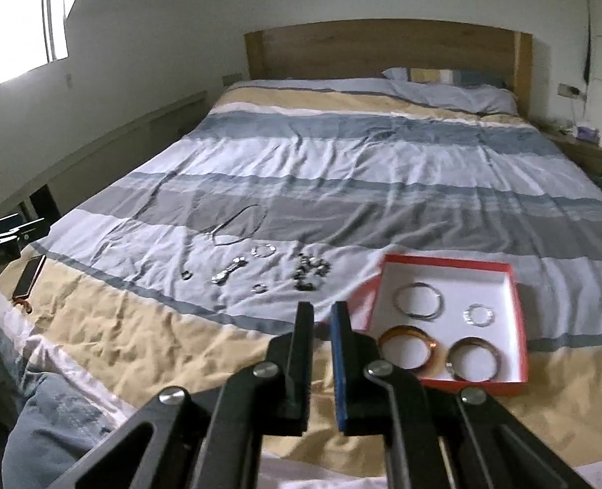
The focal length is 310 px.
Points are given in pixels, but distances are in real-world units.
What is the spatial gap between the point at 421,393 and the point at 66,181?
1.687m

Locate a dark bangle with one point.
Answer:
(474, 352)

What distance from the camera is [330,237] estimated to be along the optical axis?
0.554 meters

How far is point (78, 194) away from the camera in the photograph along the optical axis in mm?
1263

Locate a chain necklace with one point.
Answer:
(239, 223)

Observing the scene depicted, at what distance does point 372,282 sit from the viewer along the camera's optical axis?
45.0 cm

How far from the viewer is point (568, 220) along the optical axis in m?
0.481

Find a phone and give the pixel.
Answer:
(30, 275)

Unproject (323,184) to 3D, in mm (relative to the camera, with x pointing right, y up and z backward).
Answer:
(54, 146, -726)

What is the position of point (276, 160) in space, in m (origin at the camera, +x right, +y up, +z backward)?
(-0.074, 0.251, -0.886)

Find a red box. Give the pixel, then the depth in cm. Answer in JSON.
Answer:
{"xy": [444, 262], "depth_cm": 42.3}

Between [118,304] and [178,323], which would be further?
[118,304]

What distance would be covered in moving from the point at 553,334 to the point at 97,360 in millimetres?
674

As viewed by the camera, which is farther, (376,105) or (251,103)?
(251,103)

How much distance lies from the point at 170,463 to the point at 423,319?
15.61 inches

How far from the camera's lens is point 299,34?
5.172 feet

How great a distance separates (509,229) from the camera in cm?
49.4

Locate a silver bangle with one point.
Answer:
[419, 301]

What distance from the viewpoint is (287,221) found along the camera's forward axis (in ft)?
2.004

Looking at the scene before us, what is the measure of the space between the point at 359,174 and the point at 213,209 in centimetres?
37.3

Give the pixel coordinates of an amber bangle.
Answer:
(407, 345)

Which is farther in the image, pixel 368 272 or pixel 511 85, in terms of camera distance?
pixel 511 85

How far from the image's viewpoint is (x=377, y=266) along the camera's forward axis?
47.4 centimetres
